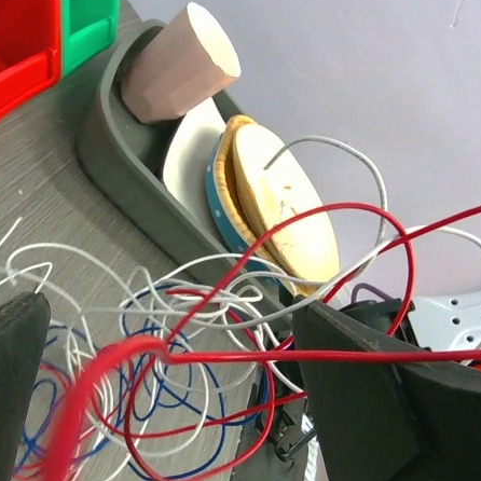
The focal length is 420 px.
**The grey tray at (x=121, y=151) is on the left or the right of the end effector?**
left

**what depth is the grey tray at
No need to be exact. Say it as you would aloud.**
thirty-two centimetres

